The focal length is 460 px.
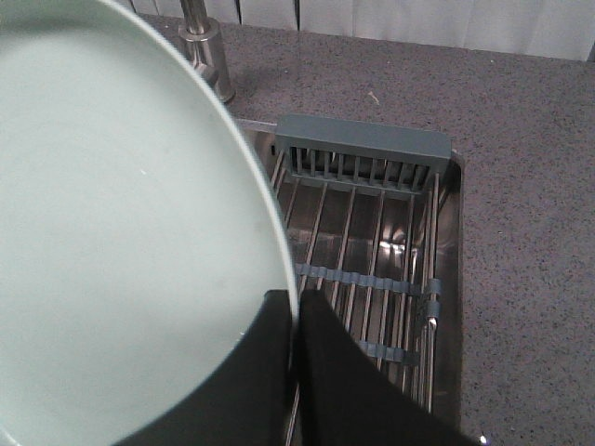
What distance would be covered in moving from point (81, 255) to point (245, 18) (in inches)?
21.11

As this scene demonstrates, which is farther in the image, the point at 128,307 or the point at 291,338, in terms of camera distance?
the point at 128,307

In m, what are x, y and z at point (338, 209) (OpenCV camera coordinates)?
(0.050, 0.003, 0.533)

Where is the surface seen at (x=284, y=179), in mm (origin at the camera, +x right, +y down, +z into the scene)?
(-14, -32, 547)

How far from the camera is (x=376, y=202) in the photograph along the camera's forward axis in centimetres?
53.3

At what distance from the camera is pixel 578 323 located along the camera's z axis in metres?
0.368

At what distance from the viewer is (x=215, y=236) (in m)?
0.143

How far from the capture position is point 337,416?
65 mm

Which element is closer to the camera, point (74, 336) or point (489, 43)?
point (74, 336)

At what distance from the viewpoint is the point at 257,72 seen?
1.878 feet

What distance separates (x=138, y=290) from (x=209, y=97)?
7.2cm

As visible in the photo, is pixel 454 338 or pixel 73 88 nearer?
pixel 73 88

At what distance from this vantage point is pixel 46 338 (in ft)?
0.539

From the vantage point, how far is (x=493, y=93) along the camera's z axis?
53.0cm

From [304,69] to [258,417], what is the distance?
547 mm

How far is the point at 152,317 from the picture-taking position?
154 millimetres

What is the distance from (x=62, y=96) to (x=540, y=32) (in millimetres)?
562

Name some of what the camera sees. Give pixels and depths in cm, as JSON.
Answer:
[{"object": "plate", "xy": [122, 223], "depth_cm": 15.3}]
